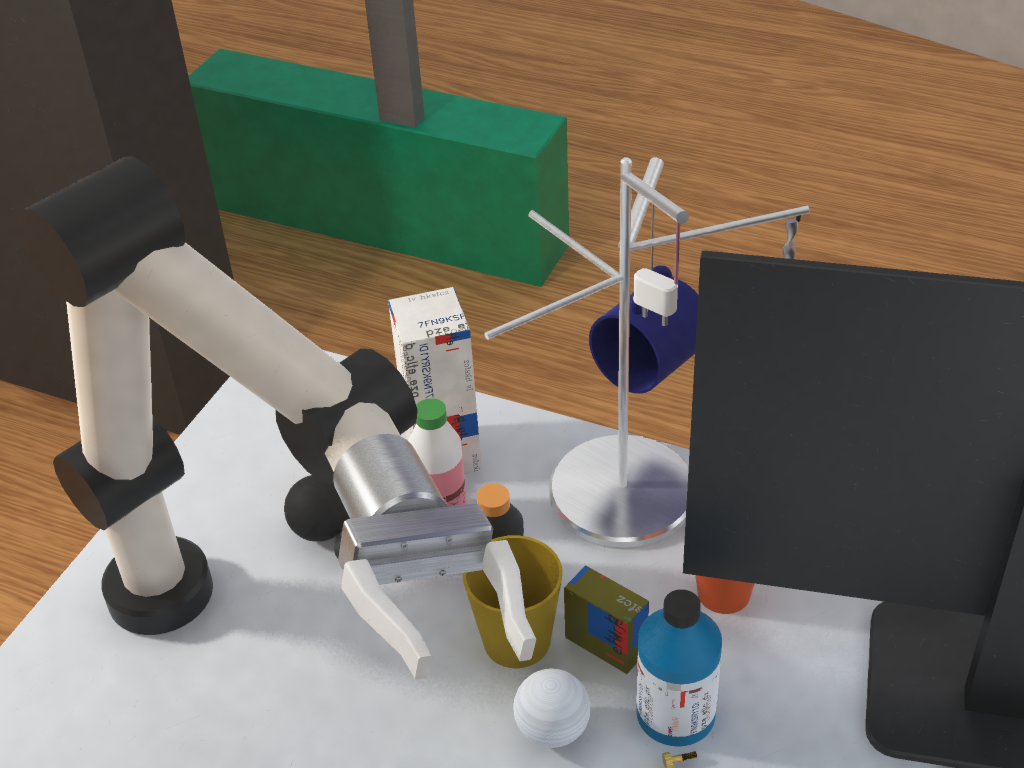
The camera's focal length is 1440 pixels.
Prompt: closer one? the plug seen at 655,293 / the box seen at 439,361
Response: the plug

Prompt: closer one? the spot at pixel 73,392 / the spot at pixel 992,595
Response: the spot at pixel 992,595

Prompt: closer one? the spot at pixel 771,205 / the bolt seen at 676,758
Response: the bolt seen at 676,758

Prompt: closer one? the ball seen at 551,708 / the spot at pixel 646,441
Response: the ball seen at 551,708

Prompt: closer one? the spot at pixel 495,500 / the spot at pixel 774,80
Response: the spot at pixel 495,500

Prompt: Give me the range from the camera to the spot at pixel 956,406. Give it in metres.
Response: around 1.06 m

